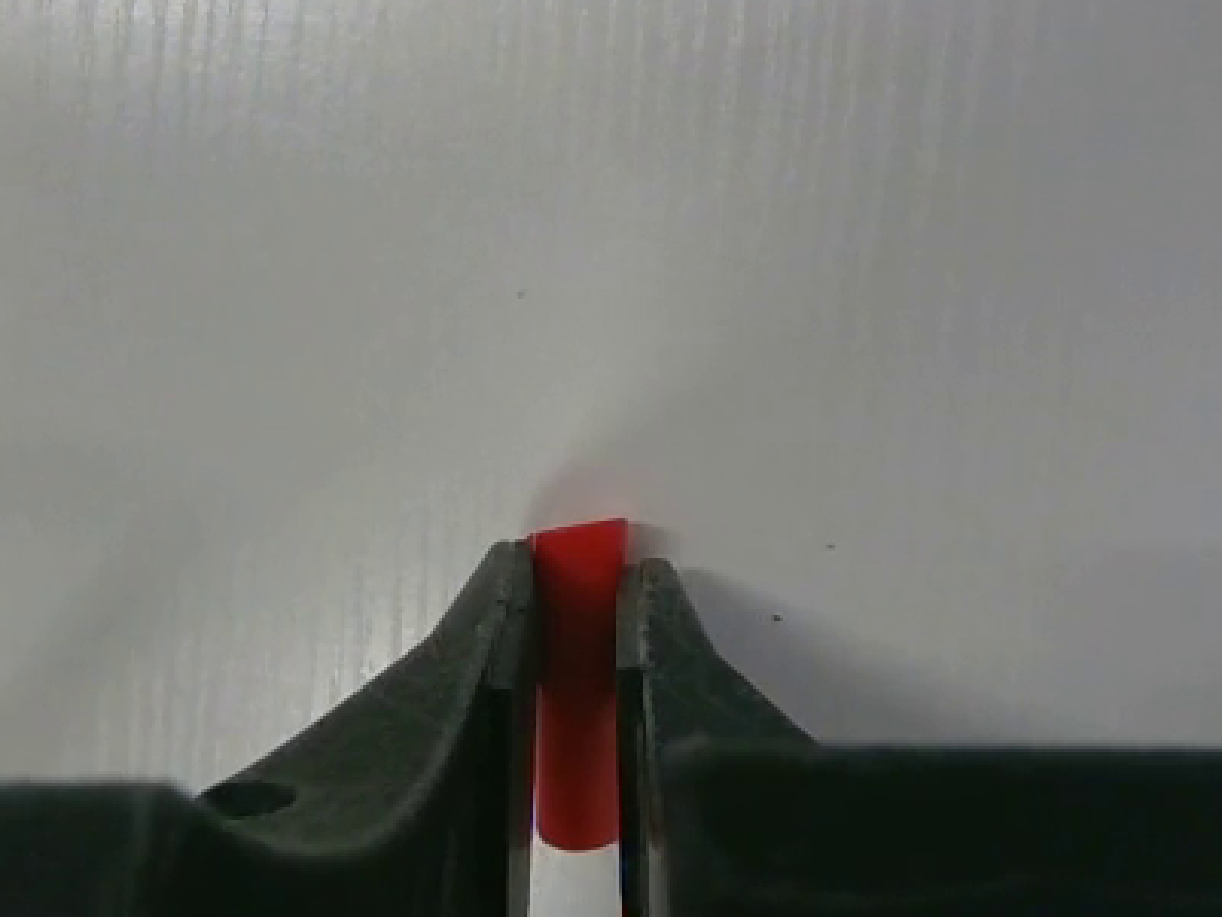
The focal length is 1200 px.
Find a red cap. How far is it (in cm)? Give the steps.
Location: (580, 629)
Opposite edges: (581, 525), (585, 848)
Size in the image = sqrt((585 - 581)^2 + (848 - 525)^2) = 323 px
Actual size ≈ 4.0 cm
Distance from the camera = focal length * actual size / size in the image = 1200 * 4.0 / 323 = 14.9 cm
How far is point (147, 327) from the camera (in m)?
0.155
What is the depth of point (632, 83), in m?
0.144
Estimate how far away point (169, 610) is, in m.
0.160
